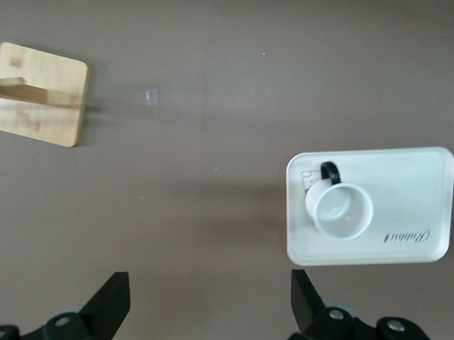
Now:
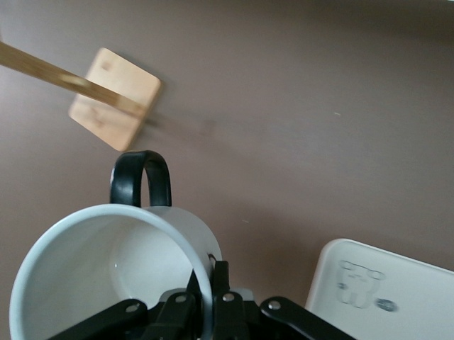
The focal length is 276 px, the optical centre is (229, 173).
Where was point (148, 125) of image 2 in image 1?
[90, 112]
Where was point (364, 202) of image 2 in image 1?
[305, 120]
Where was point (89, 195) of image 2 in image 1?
[53, 200]
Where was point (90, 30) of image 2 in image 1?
out of view
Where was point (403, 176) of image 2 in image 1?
[326, 90]
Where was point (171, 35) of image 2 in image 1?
[80, 13]
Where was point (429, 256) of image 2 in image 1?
[359, 145]
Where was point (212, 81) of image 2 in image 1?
[141, 51]
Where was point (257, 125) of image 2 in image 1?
[198, 81]
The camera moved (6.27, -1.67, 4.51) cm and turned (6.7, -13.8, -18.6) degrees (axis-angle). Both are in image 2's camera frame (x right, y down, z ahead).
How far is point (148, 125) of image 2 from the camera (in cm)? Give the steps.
Same point in image 1: (90, 112)
Lens distortion: small
Corrected for the turn = (90, 112) rotated by (-6.7, 13.8, 18.6) degrees = (185, 121)
Disparity in x = 185 - 148 = 37 px
Pixels from centre = 185 - 229 = -44 px
Depth = (focal length × move right - pixels from centre × move ahead) / disparity = (276 × 6.27 - (-44) × 4.51) / 37 = (1730.52 - (-198.44)) / 37 = 1928.96 / 37 = 52.1 cm
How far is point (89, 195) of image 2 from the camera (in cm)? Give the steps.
Same point in image 1: (53, 200)
Lens distortion: small
Corrected for the turn = (53, 200) rotated by (-6.7, 13.8, 18.6) degrees = (129, 186)
Disparity in x = 129 - 89 = 40 px
Pixels from centre = 129 - 229 = -100 px
Depth = (focal length × move right - pixels from centre × move ahead) / disparity = (276 × 6.27 - (-100) × 4.51) / 40 = (1730.52 - (-451)) / 40 = 2181.52 / 40 = 54.5 cm
